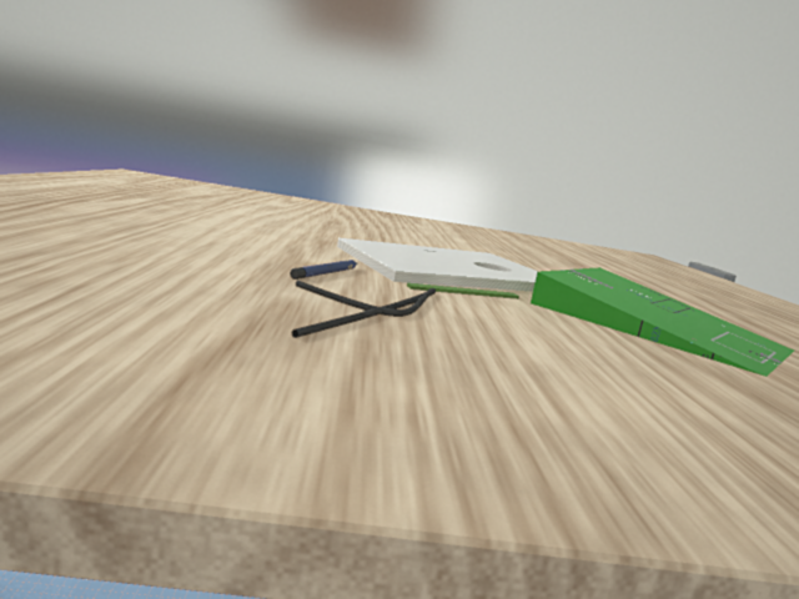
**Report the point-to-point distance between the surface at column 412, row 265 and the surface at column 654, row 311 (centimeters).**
22.8 centimeters

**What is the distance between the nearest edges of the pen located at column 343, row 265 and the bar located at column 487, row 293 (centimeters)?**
6.0 centimeters

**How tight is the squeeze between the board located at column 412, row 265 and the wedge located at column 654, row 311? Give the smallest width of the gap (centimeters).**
0.8 centimeters

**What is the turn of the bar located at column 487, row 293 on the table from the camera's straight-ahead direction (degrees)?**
69 deg

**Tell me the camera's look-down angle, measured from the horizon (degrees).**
13 deg

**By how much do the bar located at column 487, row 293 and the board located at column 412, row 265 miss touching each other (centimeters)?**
1.5 centimeters

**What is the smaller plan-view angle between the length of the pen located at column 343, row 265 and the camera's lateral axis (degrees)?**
65 deg

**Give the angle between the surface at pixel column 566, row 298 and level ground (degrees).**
90 deg

